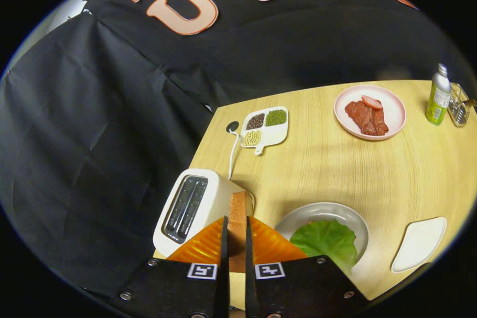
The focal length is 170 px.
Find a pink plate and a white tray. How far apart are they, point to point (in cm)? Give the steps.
Pink plate: at (350, 95), depth ≈ 40.5 cm
White tray: at (273, 133), depth ≈ 48.9 cm
Gap across the image ≈ 26.3 cm
Depth gap = 48.9 − 40.5 = 8.4 cm
Straight-line distance = √(gap across the image² + depth gap²) = √(26.3² + 8.4²) = 27.6 cm
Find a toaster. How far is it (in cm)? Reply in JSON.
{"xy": [198, 199], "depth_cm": 27.9}
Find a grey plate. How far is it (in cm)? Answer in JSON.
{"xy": [320, 211], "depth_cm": 29.4}
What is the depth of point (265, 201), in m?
0.394
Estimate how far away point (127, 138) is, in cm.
79.0
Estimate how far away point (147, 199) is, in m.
0.838
